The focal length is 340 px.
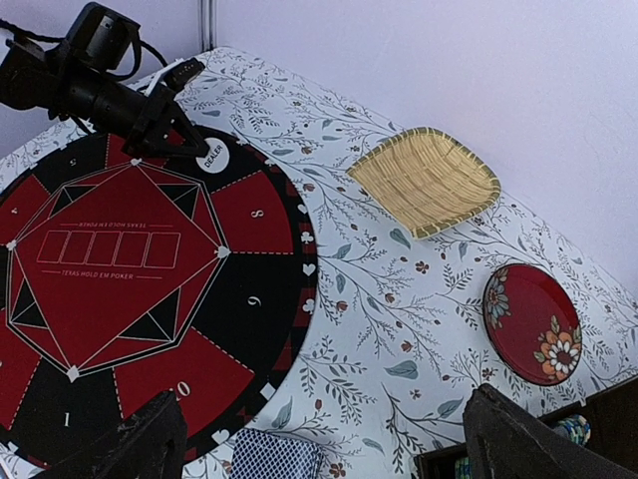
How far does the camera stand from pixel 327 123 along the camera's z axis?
0.52 m

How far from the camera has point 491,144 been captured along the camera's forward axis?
1.502ft

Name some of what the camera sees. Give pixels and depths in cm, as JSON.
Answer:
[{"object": "card deck", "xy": [277, 459], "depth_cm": 22.1}, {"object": "bench", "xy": [379, 299], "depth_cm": 34.6}, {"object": "white dealer button", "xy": [211, 157], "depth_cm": 43.2}, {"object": "round poker mat", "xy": [120, 249], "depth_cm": 33.1}]

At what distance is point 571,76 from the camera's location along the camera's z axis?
0.32 metres

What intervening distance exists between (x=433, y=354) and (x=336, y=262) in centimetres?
14.1

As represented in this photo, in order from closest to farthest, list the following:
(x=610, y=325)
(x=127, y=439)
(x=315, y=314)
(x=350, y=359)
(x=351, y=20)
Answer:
(x=127, y=439) → (x=350, y=359) → (x=315, y=314) → (x=610, y=325) → (x=351, y=20)

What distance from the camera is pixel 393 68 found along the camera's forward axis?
1.598 feet

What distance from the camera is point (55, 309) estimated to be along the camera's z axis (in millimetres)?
276

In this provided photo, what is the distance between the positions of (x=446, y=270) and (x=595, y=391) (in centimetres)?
26.6

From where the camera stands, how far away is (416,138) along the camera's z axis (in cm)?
48.4

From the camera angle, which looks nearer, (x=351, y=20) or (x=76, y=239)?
(x=76, y=239)

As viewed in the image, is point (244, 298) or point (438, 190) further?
point (438, 190)

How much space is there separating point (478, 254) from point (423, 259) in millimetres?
84

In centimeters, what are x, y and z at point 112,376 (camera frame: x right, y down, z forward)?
(-19.1, 12.7, 25.3)

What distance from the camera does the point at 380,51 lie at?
481mm

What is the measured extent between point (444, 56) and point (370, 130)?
0.551ft

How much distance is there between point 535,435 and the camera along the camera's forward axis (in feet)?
0.20

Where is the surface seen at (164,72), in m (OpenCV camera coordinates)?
(-0.188, -0.199, 0.348)
